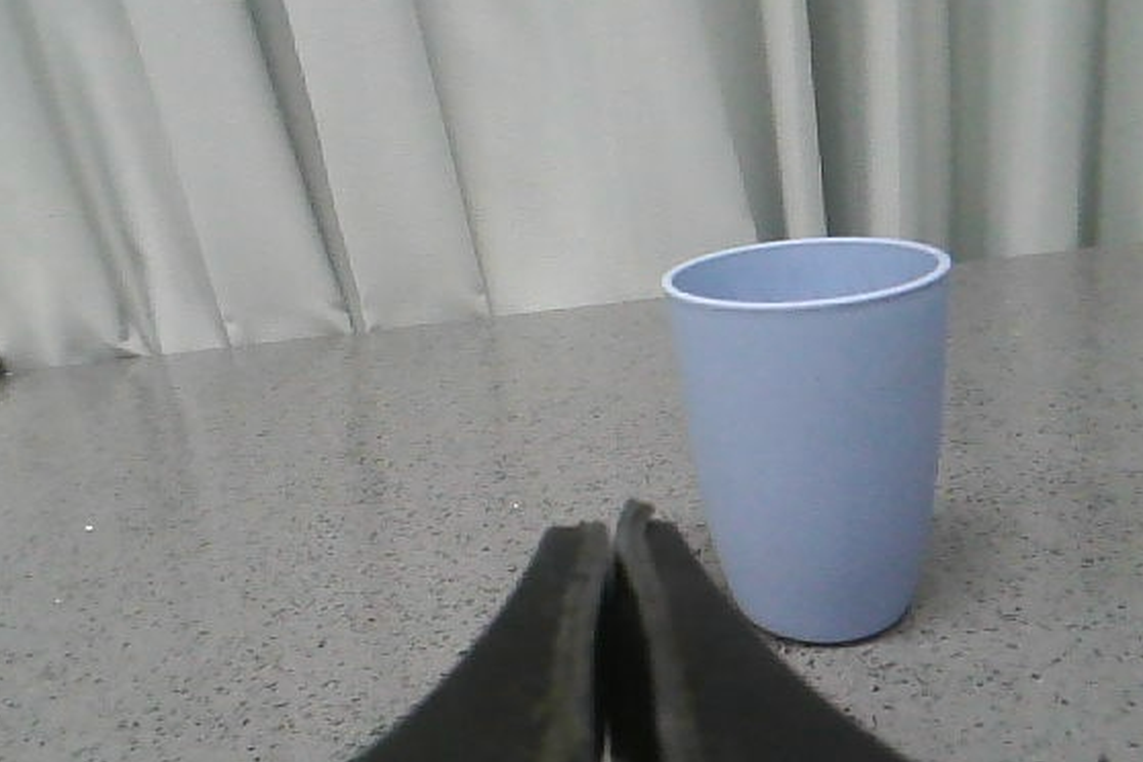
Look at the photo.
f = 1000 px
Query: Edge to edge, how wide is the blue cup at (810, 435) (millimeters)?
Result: Approx. 68 mm.
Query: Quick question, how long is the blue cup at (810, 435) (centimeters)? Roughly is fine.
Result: Approx. 12 cm.
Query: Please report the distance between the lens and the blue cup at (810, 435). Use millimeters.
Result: Approx. 257 mm.
